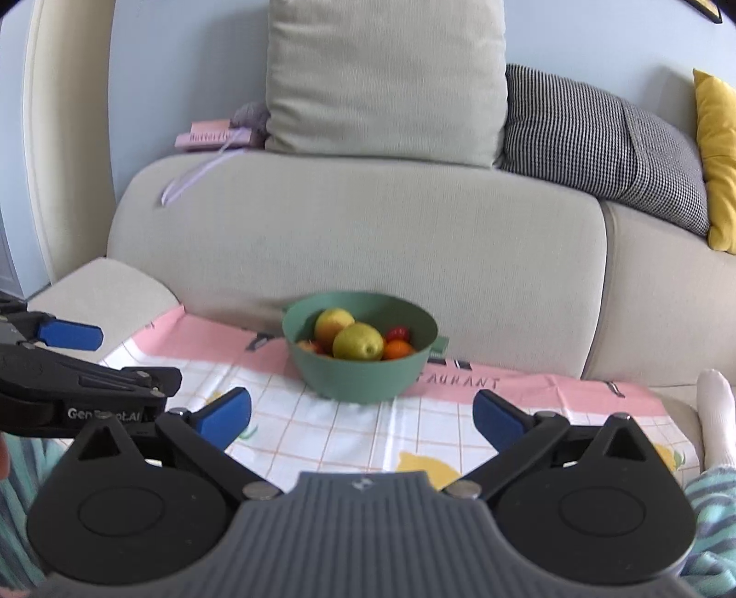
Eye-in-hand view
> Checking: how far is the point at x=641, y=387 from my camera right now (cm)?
43.4 centimetres.
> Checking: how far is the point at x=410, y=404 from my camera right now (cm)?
40.4 centimetres.
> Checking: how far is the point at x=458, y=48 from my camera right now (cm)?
42.6 centimetres.
